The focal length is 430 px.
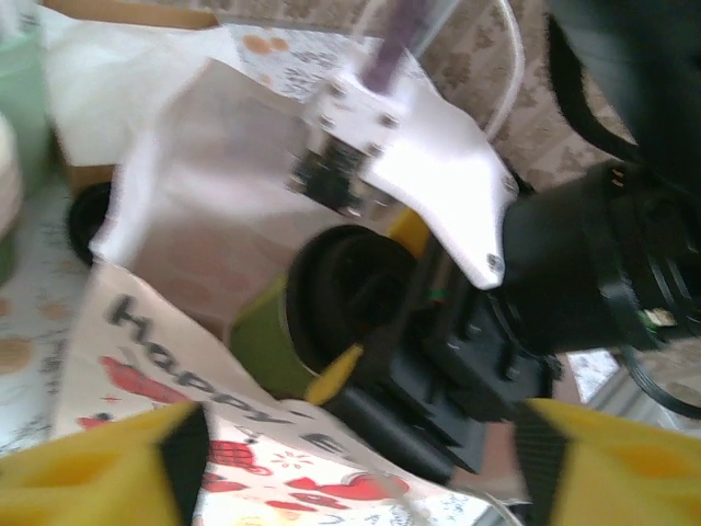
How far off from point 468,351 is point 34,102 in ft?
1.171

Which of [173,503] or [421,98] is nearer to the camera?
[173,503]

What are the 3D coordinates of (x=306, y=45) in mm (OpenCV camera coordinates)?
(-76, -346, 673)

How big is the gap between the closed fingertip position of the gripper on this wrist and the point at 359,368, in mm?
46

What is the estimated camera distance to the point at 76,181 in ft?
1.186

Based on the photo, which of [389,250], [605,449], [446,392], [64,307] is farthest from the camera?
[64,307]

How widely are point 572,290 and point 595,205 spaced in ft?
0.081

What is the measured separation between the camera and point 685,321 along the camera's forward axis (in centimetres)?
11.2

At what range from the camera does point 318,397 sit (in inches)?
6.18

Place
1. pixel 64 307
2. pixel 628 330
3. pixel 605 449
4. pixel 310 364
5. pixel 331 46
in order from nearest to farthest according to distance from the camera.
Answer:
pixel 605 449, pixel 628 330, pixel 310 364, pixel 64 307, pixel 331 46

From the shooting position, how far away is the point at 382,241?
20.6 centimetres

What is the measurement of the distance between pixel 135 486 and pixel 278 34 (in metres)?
0.708

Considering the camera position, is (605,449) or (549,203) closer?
(605,449)

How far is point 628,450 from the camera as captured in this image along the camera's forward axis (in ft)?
0.233

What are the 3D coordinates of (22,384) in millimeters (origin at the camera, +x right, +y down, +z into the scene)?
(-246, 89, 312)

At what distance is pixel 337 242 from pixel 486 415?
103mm

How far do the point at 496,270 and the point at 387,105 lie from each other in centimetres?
6.2

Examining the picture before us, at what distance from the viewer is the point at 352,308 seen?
0.182 m

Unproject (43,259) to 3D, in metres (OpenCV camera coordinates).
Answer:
(-0.263, -0.004, 0.356)

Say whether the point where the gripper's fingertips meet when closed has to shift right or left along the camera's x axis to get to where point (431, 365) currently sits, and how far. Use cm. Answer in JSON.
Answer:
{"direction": "right", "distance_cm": 2.3}

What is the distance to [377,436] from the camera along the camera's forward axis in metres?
0.142

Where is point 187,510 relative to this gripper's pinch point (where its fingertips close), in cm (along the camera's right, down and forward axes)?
(-3.5, 1.5, -1.0)

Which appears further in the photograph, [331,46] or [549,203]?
[331,46]

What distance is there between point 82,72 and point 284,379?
0.387m

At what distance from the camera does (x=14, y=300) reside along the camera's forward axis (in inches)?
13.13

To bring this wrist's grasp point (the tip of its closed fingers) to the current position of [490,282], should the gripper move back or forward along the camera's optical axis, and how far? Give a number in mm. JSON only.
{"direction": "forward", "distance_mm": 35}

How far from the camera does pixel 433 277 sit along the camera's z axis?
14.2 cm
